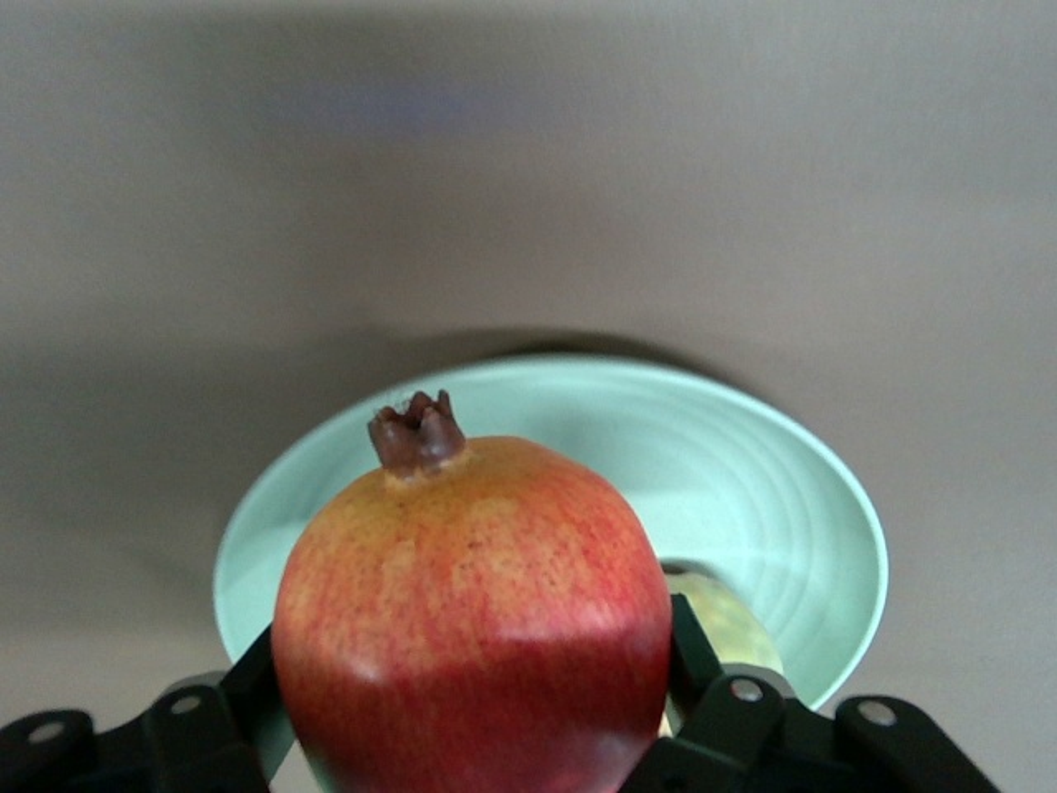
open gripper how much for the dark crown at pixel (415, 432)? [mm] The dark crown at pixel (415, 432): about 16 millimeters.
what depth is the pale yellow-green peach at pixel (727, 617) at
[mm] It's about 222 millimeters away.
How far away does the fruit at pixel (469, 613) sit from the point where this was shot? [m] Roughly 0.102 meters from the viewpoint.
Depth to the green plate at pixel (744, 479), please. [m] Somewhere near 0.206 meters.
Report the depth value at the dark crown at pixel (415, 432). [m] Its depth is about 0.121 meters.
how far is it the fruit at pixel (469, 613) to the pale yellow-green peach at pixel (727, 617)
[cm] 14.9 centimeters or so.
